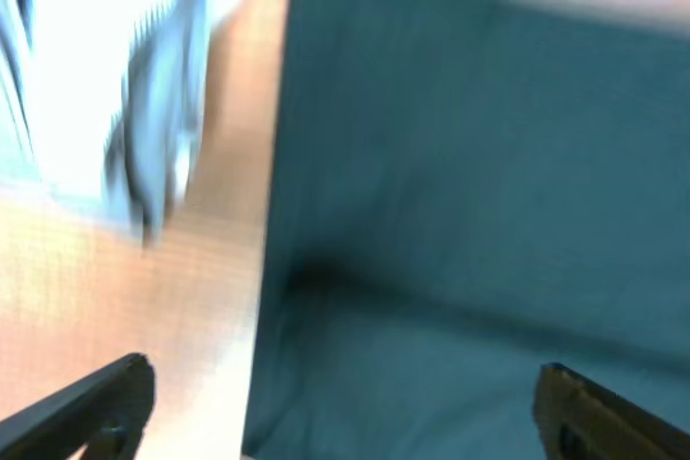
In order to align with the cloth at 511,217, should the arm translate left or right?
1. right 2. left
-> 1
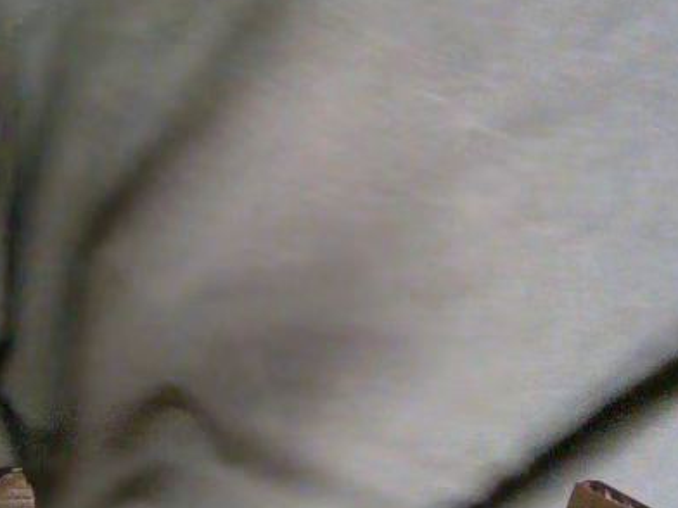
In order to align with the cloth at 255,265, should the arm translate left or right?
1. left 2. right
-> 1
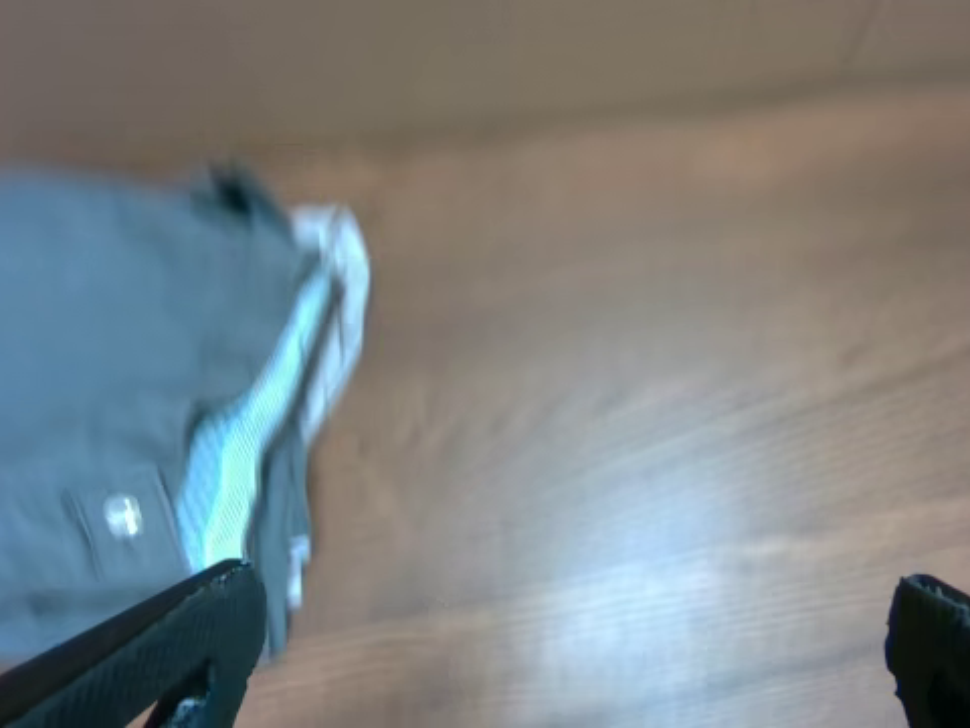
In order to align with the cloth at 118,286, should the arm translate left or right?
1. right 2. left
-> 2
